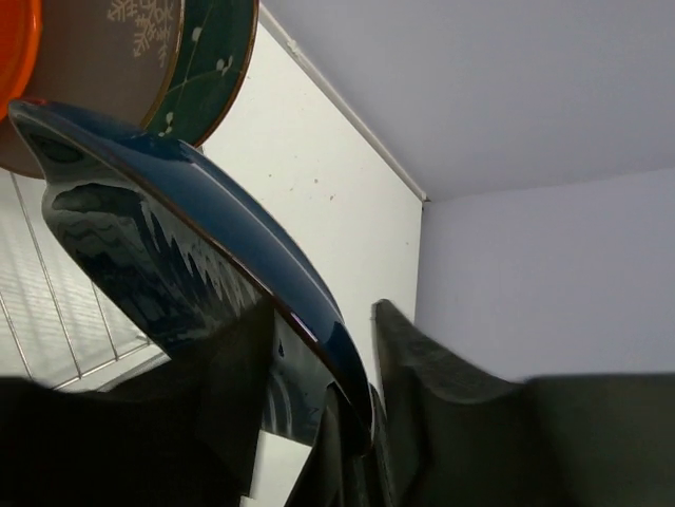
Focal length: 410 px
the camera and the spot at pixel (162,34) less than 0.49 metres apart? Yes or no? yes
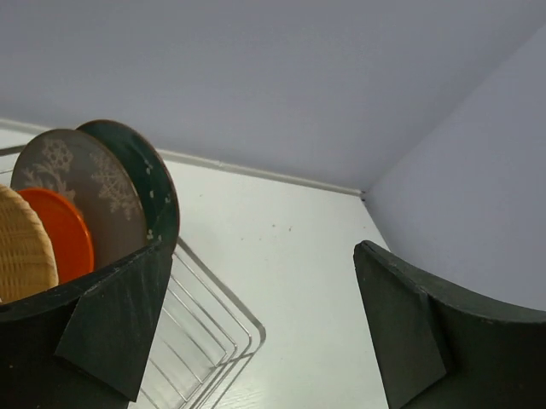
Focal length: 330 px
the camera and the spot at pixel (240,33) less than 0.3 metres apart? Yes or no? no
